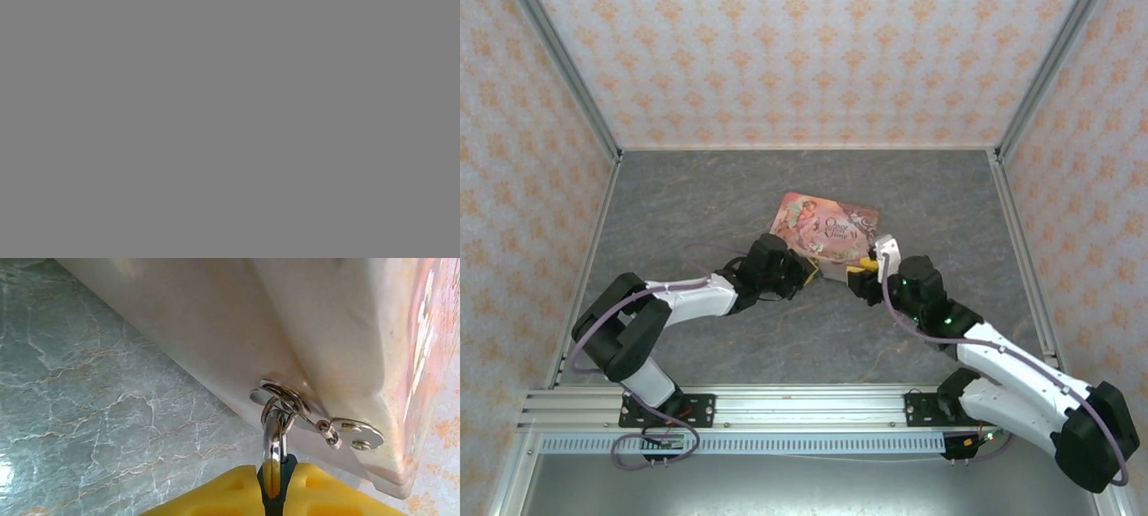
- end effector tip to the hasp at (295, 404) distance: 2.3 cm
